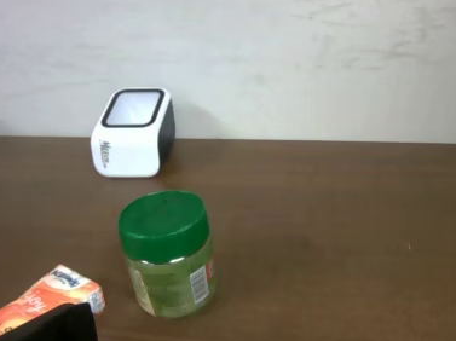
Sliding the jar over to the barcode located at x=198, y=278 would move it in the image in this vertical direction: down.
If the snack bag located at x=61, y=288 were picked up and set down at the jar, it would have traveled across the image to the right.
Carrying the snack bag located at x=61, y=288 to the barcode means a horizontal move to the right in the frame.
